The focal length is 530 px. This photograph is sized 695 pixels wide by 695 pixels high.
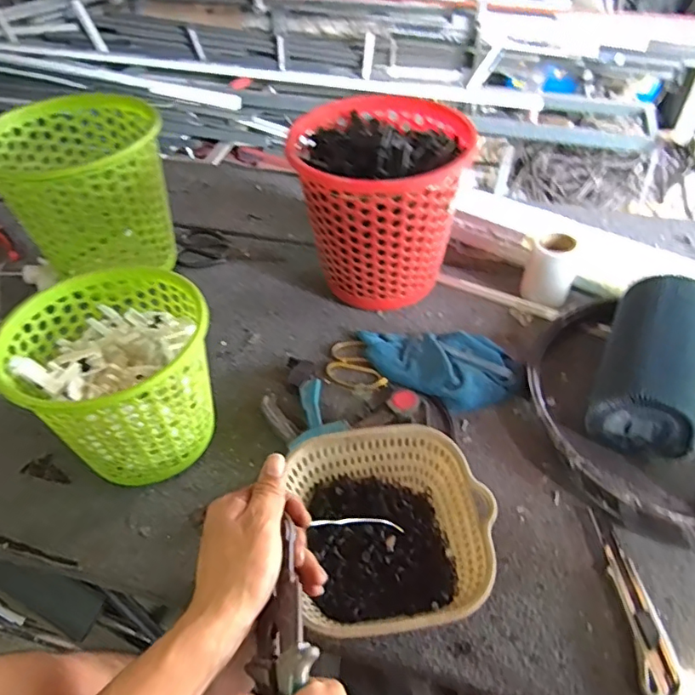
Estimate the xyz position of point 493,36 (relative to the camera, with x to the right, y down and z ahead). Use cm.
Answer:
(57.6, -122.4, 207.0)

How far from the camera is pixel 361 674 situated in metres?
0.795

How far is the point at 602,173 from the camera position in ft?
6.455

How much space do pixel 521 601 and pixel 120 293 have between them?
1.855 feet

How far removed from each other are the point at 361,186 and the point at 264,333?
28.2 cm

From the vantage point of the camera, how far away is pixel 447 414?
67.5 centimetres

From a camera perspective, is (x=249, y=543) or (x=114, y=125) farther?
(x=114, y=125)

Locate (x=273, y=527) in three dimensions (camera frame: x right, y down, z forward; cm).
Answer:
(-5.5, 13.4, 39.2)

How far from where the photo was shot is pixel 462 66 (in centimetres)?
223.6

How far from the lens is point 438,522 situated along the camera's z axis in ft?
1.870

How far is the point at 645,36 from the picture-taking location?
2011mm

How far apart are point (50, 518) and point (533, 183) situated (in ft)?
6.349

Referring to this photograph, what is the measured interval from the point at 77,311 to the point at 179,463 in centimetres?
21.4

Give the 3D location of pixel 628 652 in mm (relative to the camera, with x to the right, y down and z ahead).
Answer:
(264, 286, 494)

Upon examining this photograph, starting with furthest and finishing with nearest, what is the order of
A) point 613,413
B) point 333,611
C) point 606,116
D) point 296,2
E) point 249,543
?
1. point 606,116
2. point 296,2
3. point 613,413
4. point 333,611
5. point 249,543

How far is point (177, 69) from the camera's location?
2404 mm

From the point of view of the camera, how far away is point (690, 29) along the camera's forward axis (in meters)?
1.989

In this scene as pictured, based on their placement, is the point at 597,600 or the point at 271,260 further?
the point at 271,260

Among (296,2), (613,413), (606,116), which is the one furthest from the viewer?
(606,116)

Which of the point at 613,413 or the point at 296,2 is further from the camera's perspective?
the point at 296,2

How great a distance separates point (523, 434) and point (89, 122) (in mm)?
840

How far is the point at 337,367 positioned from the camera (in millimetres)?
758

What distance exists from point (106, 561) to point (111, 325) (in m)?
0.265
